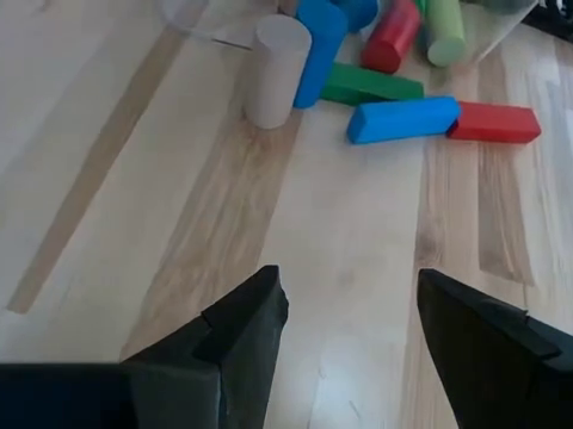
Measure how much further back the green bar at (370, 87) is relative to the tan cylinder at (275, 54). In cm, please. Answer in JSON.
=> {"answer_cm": 6}
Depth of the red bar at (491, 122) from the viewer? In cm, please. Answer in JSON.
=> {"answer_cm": 27}
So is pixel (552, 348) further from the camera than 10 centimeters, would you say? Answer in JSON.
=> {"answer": false}
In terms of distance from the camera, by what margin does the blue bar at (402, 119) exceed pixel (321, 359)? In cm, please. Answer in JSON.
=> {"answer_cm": 6}
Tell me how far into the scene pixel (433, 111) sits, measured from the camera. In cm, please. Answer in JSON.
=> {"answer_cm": 25}
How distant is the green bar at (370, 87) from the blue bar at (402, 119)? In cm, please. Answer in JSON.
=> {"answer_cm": 3}
